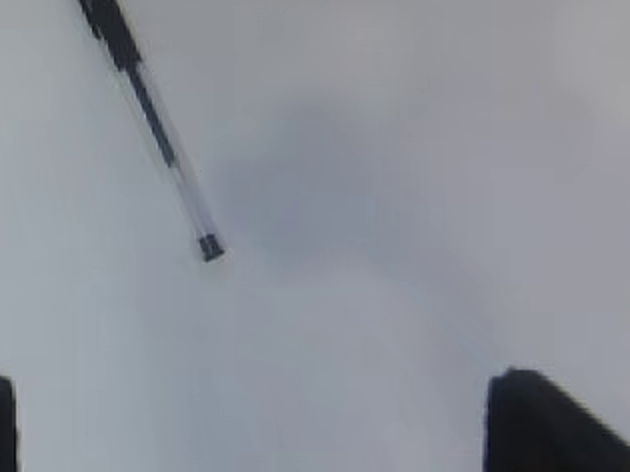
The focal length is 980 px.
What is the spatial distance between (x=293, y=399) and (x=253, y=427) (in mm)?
18

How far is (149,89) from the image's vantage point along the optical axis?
38.1 cm

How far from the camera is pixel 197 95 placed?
1.266 ft

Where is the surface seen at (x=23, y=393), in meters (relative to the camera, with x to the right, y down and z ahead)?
(-0.104, 0.056, 0.349)

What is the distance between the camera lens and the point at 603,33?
0.433 metres

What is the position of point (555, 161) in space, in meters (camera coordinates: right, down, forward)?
(0.099, -0.031, 0.415)

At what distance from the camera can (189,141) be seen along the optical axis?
38.1 cm

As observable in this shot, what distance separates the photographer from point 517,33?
424 millimetres

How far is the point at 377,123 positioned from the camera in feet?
1.315

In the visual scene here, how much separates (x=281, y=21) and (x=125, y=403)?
0.165 metres

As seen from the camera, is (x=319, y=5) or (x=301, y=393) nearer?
(x=301, y=393)

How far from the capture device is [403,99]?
0.406 m

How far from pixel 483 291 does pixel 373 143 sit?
0.073 m

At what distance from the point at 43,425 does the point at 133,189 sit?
0.304 feet

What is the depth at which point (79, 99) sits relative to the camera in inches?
14.74

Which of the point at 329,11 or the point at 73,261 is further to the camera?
the point at 329,11

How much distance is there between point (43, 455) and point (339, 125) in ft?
0.556

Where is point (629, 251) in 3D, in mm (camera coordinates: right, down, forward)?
(127, 6, 415)

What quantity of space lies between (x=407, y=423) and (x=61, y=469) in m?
0.129

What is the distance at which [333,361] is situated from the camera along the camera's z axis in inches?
14.85
